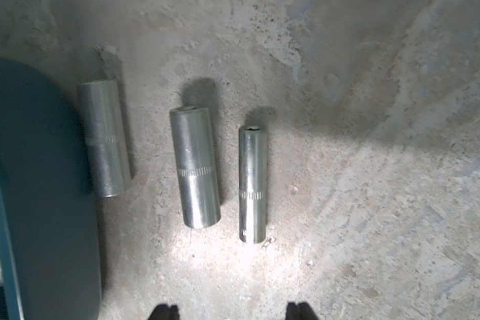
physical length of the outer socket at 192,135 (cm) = 4.8
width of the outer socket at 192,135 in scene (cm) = 1.6
